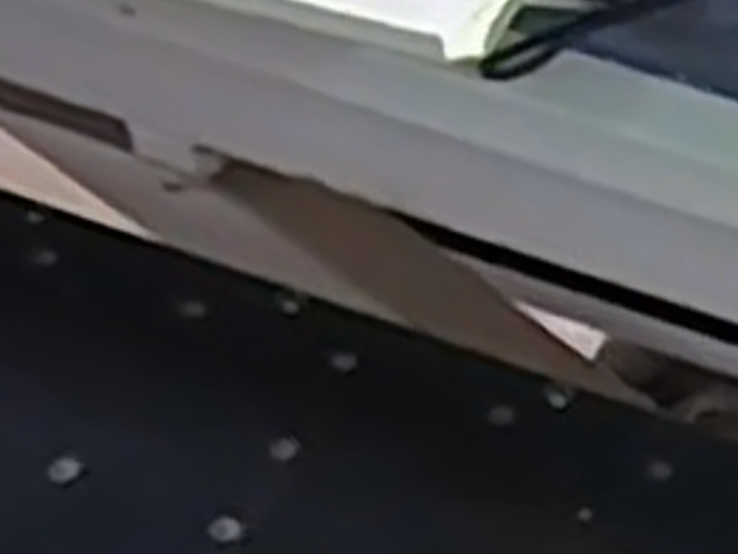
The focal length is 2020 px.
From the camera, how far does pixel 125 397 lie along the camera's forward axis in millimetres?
852

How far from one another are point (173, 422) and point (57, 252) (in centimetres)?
12.8

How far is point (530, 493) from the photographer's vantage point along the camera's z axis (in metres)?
0.806

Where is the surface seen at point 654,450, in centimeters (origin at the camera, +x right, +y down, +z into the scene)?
(11.7, 7.2, 82.6)

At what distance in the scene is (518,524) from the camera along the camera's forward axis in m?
0.794

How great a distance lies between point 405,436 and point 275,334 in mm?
80

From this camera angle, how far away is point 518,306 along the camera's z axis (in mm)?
1620

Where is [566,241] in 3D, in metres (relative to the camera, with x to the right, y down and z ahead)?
(0.136, -0.024, 1.390)

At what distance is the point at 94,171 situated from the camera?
154.1 cm

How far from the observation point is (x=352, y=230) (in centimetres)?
145.3

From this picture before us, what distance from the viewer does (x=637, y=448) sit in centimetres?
82.6

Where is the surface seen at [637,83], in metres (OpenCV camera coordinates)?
(0.105, -0.076, 0.788)

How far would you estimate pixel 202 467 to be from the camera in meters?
0.817

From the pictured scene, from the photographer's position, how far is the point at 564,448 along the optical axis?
2.708 ft
